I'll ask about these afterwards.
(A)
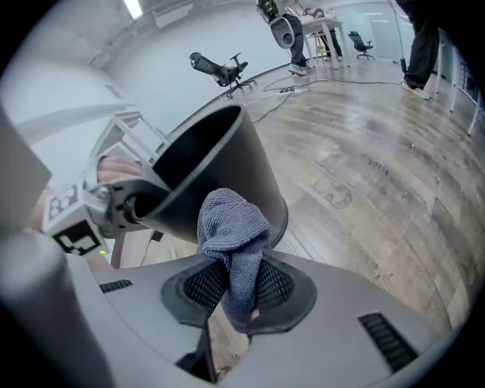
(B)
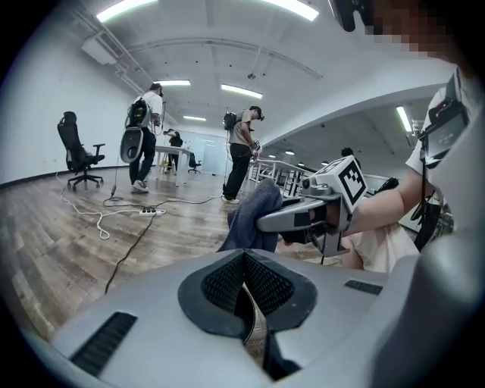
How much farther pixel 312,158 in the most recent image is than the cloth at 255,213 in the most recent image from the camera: 4618 millimeters.
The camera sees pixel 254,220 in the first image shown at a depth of 78 millimeters.
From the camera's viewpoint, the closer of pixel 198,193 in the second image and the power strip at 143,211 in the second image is the power strip at 143,211 in the second image.
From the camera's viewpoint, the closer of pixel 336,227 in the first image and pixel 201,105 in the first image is pixel 336,227 in the first image.
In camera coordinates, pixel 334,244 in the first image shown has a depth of 193 millimeters.
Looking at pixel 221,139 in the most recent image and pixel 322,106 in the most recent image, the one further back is pixel 221,139 in the most recent image.
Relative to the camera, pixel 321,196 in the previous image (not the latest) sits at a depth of 262 millimeters.
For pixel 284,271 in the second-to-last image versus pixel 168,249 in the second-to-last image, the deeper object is pixel 168,249 in the second-to-last image.
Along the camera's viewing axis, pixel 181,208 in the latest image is 1225 millimeters out.
